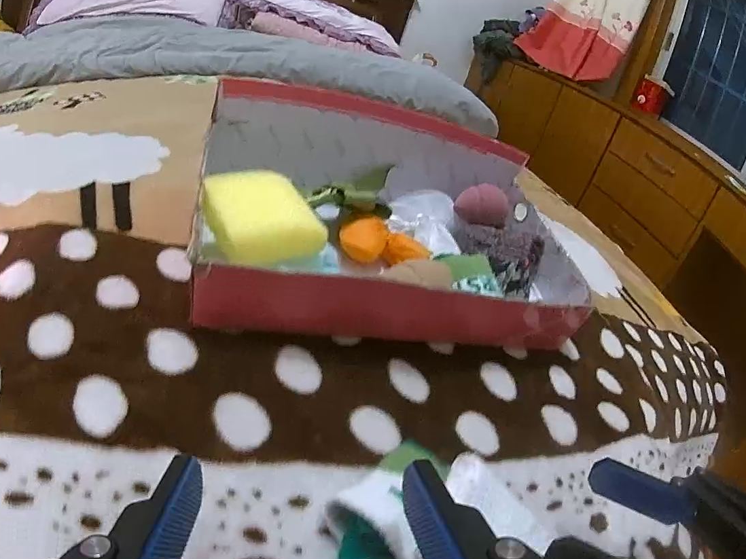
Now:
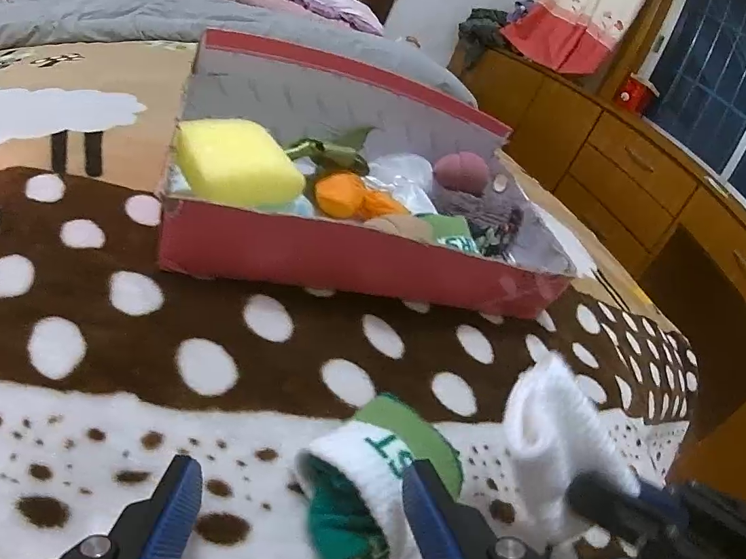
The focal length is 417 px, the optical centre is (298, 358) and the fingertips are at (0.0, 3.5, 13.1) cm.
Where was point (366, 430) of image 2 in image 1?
[392, 476]
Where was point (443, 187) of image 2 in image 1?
[464, 221]
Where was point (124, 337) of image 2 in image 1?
[163, 395]
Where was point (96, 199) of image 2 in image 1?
[128, 255]
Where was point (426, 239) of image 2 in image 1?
[446, 285]
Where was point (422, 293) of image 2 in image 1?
[447, 334]
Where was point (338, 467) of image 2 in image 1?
[365, 512]
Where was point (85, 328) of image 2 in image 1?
[126, 386]
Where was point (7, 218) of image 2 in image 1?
[42, 277]
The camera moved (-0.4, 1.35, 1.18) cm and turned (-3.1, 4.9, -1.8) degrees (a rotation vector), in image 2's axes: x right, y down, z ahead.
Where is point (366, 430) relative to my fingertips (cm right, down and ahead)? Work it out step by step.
Same point in image 1: (392, 476)
Lens distortion: too large to triangulate
Depth ≈ 14.4 cm
Right of the camera = (x − centre x) × depth / focal length = (366 − 298) × 14.4 / 417 = 2.3 cm
Down from the camera = (y − centre y) × depth / focal length = (430 − 358) × 14.4 / 417 = 2.5 cm
From the fingertips = (right, down, depth) − fingertips = (2.3, 2.5, 14.4) − (0.0, 3.5, 13.1) = (2.3, -1.0, 1.3) cm
If I closed now, would that point be between the fingertips? no
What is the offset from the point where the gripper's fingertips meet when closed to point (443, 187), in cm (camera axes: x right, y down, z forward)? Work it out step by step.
Same point in image 1: (464, 221)
Lens distortion: too large to triangulate
Depth ≈ 30.1 cm
Right of the camera ≈ 11.6 cm
Down from the camera ≈ -13.7 cm
From the fingertips = (right, down, depth) − fingertips = (11.6, -13.7, 30.1) − (0.0, 3.5, 13.1) = (11.6, -17.2, 17.0) cm
If I closed now, would that point be between the fingertips? no
